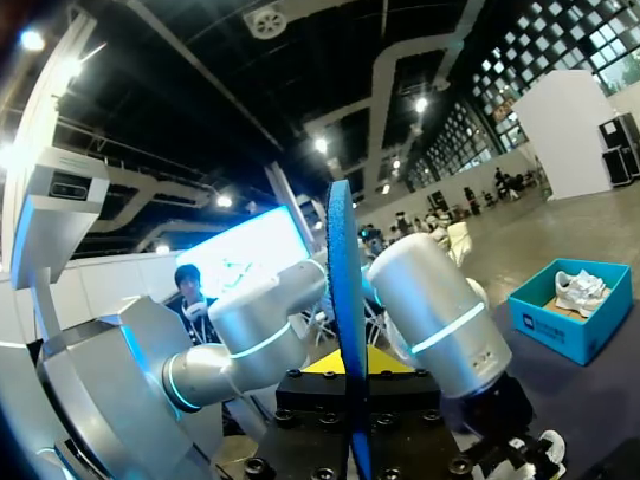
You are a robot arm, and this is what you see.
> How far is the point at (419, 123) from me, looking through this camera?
Roughly 21.9 feet.
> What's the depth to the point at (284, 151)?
Roughly 20.3 feet.
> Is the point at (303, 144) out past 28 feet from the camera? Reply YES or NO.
NO.
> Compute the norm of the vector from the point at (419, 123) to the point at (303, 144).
Roughly 11.9 feet.
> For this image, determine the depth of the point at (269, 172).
Roughly 21.1 feet.
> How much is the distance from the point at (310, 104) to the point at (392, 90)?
Roughly 7.1 feet.
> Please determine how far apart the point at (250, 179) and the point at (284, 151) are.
Roughly 3.8 feet.
